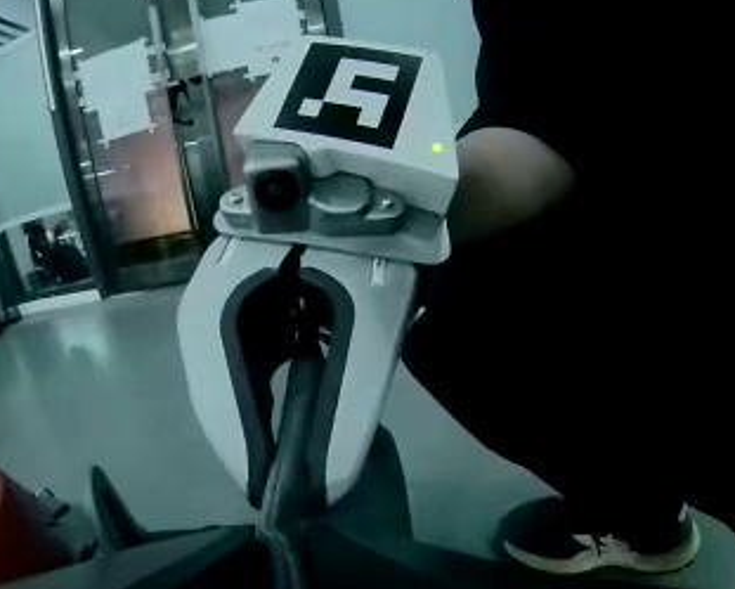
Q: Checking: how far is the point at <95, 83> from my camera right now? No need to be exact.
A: About 59 inches from the camera.
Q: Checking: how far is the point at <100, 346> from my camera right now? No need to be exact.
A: About 46 inches from the camera.
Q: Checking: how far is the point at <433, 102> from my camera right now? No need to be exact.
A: About 6 inches from the camera.
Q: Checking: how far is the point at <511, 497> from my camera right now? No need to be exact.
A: About 22 inches from the camera.
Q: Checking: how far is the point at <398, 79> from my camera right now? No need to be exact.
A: About 6 inches from the camera.
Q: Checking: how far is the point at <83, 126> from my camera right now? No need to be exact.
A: About 61 inches from the camera.
